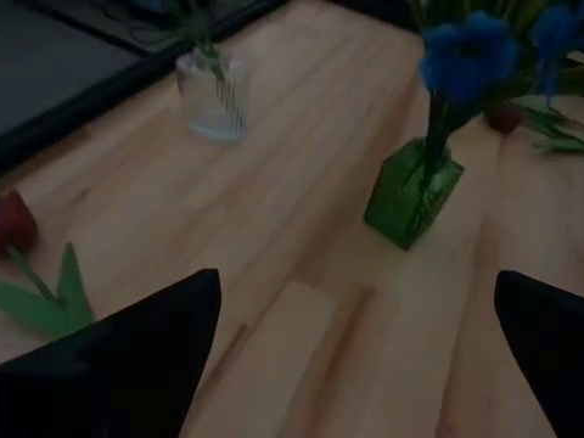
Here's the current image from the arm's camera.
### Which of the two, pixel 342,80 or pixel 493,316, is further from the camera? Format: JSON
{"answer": "pixel 342,80"}

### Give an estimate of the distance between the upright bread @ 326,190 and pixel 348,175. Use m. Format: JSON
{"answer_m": null}

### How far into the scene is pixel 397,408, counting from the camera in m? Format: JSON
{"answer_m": 0.254}

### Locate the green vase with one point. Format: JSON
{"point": [413, 196]}

